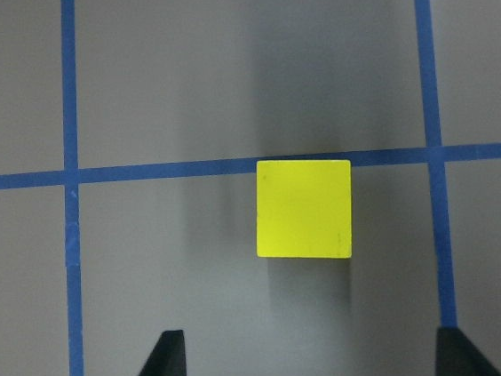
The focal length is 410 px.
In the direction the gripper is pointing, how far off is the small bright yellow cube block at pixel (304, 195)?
2.5 in
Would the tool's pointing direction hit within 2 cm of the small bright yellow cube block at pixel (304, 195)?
no
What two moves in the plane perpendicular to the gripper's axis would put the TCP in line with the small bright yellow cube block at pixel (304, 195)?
right: 0.1 in, up: 1.9 in
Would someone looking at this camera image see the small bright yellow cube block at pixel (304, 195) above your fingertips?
yes
